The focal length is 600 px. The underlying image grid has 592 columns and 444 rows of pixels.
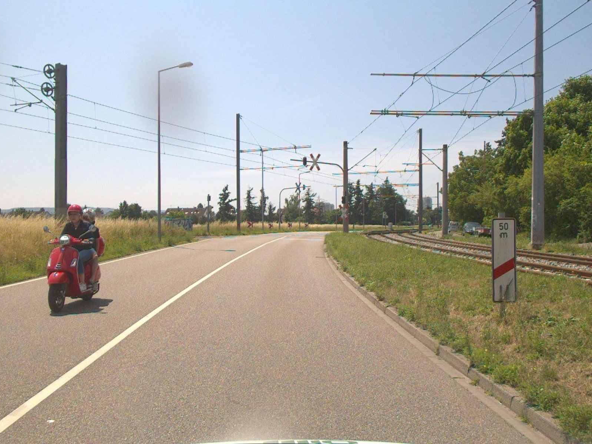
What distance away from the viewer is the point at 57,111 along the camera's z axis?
2469cm

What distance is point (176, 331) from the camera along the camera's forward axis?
791 cm

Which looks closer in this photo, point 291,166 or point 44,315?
point 44,315

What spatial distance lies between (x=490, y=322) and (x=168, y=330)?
4.15 metres

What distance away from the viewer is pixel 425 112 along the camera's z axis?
27.5 m

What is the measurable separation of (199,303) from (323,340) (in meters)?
3.53

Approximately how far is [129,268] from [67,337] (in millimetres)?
9715

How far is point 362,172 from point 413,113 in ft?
164

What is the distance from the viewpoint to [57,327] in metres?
8.05

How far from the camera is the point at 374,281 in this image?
42.0 ft

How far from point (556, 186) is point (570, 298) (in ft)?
126

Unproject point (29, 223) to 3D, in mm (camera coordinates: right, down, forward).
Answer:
(-9087, 44, 20073)

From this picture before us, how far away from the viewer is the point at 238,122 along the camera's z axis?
56.0 meters

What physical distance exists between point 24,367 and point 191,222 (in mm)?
45769

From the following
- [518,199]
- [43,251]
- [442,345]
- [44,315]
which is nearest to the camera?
[442,345]

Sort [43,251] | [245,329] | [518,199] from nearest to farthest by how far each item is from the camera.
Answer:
[245,329] < [43,251] < [518,199]

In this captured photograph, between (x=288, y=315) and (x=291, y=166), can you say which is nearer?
(x=288, y=315)

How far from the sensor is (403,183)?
75844 mm

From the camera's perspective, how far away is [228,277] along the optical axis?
15.1 m

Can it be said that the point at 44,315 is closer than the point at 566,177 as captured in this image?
Yes

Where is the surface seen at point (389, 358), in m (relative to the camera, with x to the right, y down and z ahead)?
(1.04, 1.44, 6.65)

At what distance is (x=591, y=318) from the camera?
20.9 ft

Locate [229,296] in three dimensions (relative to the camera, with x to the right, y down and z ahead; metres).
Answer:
(-1.28, 1.38, 11.53)
